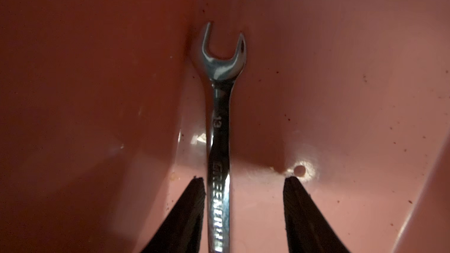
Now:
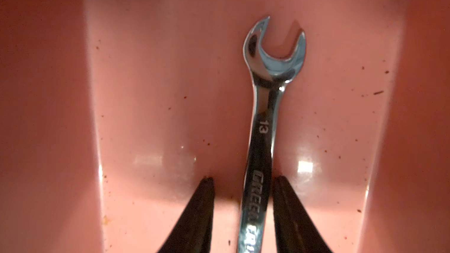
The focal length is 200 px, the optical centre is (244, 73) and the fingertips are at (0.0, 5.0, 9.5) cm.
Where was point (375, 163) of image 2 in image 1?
[436, 161]
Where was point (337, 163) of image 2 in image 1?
[402, 155]
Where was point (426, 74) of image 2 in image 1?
out of view
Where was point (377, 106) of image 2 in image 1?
out of view
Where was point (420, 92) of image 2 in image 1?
out of view
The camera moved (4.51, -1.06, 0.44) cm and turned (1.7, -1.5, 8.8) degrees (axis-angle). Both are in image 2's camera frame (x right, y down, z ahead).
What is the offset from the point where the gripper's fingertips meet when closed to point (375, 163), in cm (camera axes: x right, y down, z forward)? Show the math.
Match in image 1: (436, 161)
Lens distortion: small
Without the rotation = (436, 161) rotated by (-1.7, 1.5, -8.8) degrees = (461, 138)
Parallax in x = 461 − 375 = 86 px
Pixels from centre = 461 − 244 = 217 px
Depth = (focal length × move right − pixels from centre × move ahead) ÷ parallax = (200 × 4.51 − 217 × 0.44) ÷ 86 = (902 − 95.48) ÷ 86 = 806.52 ÷ 86 = 9.4 cm
Right of the camera ≈ 6.1 cm
Down from the camera ≈ 3.9 cm
Offset = (right, down, depth) − fingertips = (6.1, 3.9, 9.4) − (0.0, 5.0, 9.5) = (6.1, -1.1, -0.1) cm
Between the fingers? no
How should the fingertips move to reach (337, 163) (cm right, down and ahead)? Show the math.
Match in image 1: (402, 155)
Lens distortion: small
Without the rotation = (402, 155) rotated by (-1.7, 1.5, -8.8) degrees = (424, 137)
Parallax in x = 424 − 337 = 87 px
Pixels from centre = 424 − 244 = 180 px
Depth = (focal length × move right − pixels from centre × move ahead) ÷ parallax = (200 × 4.51 − 180 × 0.44) ÷ 87 = (902 − 79.2) ÷ 87 = 822.8 ÷ 87 = 9.5 cm
Right of the camera ≈ 4.4 cm
Down from the camera ≈ 4.0 cm
Offset = (right, down, depth) − fingertips = (4.4, 4.0, 9.5) − (0.0, 5.0, 9.5) = (4.4, -1.0, 0.0) cm
Between the fingers? maybe
